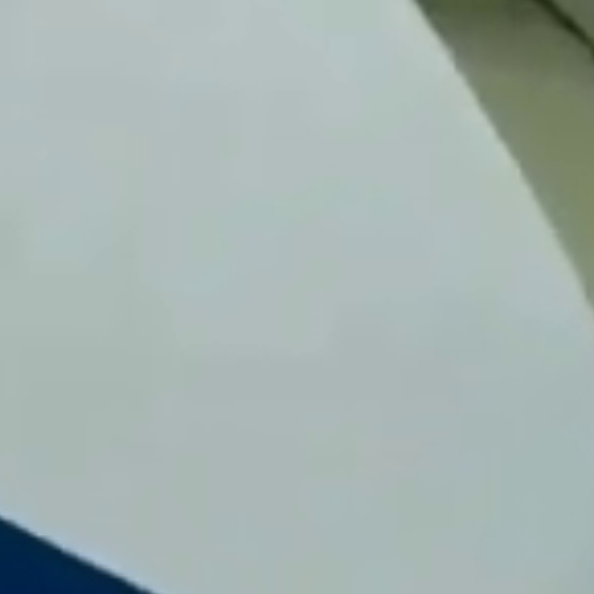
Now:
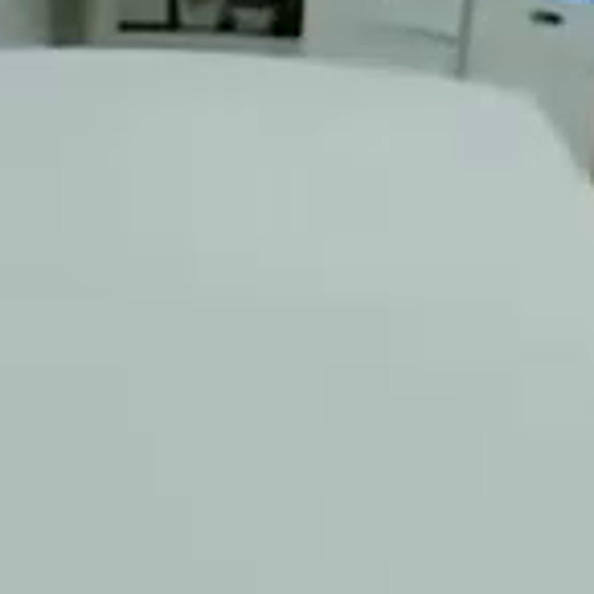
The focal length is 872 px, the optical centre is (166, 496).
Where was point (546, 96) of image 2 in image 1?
out of view
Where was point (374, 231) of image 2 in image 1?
out of view
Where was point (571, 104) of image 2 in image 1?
out of view
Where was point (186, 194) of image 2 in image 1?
out of view
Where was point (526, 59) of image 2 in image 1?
out of view
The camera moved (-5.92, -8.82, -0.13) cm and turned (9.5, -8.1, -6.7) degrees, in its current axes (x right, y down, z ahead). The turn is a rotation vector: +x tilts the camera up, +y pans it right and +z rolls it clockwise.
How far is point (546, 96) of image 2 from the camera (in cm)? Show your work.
Match in image 1: out of view, so can't triangulate
Depth by eye: about 187.8 cm
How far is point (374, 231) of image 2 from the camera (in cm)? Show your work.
Match in image 1: out of view, so can't triangulate
Depth by eye: about 46.8 cm
